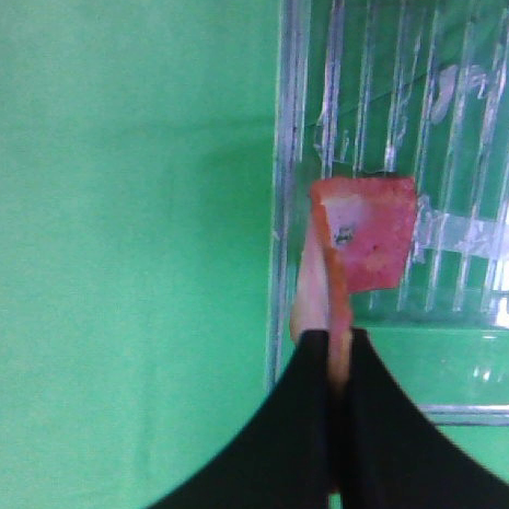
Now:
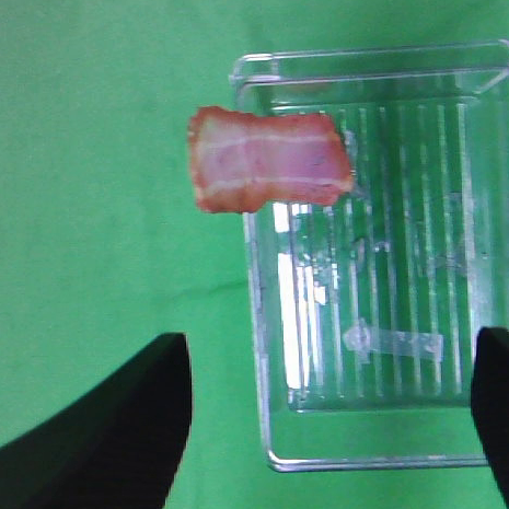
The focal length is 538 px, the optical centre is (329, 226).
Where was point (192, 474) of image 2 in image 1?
[141, 394]
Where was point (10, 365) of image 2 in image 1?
out of view
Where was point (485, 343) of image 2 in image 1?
on the gripper
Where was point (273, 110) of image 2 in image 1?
out of view
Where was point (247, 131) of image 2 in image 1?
out of view
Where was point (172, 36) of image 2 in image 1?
out of view
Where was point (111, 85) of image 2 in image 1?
out of view
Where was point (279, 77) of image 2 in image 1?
out of view
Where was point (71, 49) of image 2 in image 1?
out of view
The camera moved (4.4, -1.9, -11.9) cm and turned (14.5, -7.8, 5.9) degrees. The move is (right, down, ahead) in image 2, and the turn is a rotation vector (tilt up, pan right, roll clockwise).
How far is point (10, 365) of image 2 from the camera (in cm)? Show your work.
Same point in image 1: out of view, so can't triangulate
Depth ≈ 31.3 cm
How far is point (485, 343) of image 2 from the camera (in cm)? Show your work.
Same point in image 1: it moves with the camera, so can't triangulate
Depth ≈ 11.1 cm
